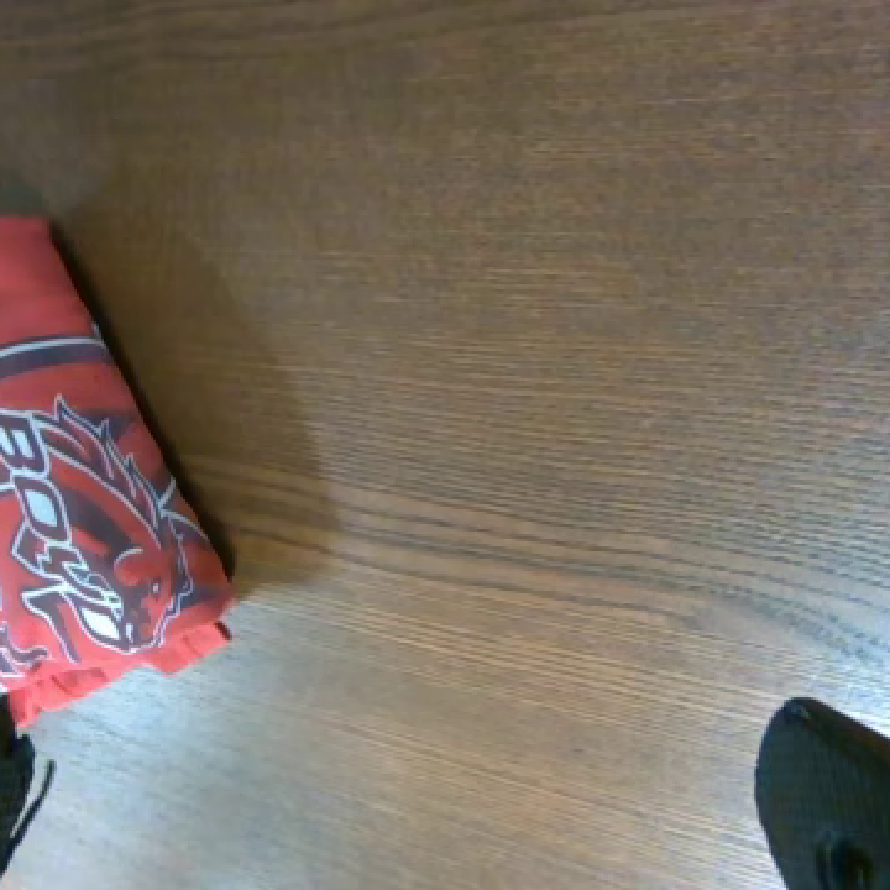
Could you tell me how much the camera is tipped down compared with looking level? around 64°
